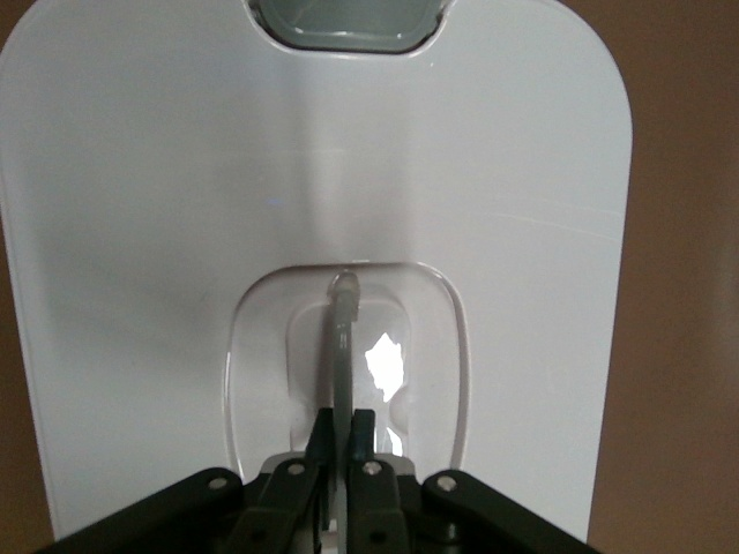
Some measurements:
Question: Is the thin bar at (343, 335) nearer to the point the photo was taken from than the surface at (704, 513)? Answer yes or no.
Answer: Yes.

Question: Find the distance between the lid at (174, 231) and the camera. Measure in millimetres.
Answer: 156 millimetres.

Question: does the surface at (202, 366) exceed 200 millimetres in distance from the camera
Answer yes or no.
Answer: No.

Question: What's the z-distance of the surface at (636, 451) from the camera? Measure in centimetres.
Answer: 34 centimetres.

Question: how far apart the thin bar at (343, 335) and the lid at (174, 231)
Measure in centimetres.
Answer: 7 centimetres.

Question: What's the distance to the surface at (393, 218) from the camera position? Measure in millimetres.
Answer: 168 millimetres.

